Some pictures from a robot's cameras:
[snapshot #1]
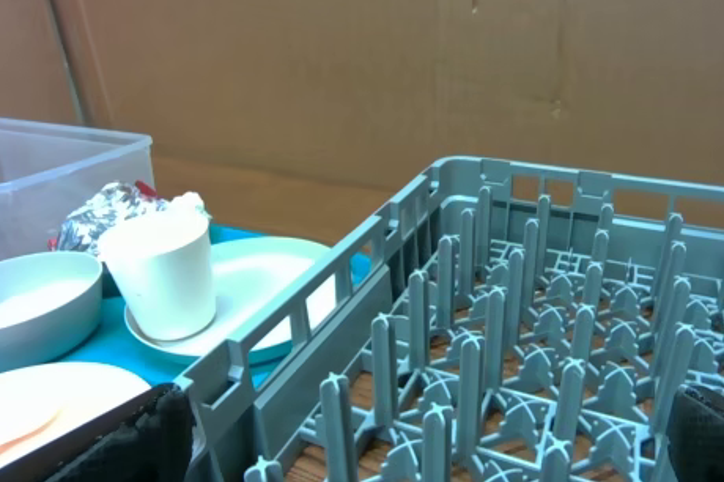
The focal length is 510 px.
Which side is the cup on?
left
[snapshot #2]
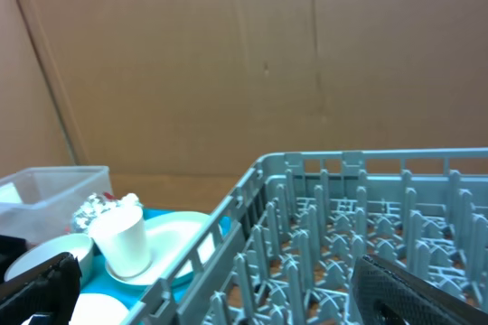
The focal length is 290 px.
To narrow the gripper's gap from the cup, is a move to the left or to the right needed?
left
